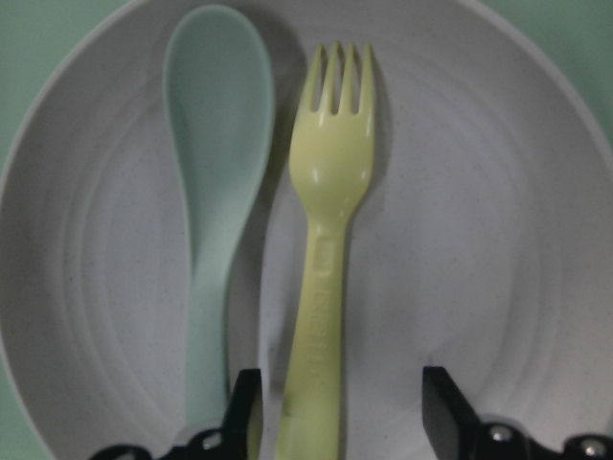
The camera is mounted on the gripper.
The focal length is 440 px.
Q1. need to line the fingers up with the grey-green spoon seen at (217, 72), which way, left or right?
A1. left

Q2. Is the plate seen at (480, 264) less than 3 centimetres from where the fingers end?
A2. no

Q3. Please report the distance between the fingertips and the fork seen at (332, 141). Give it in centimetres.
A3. about 8.9 centimetres

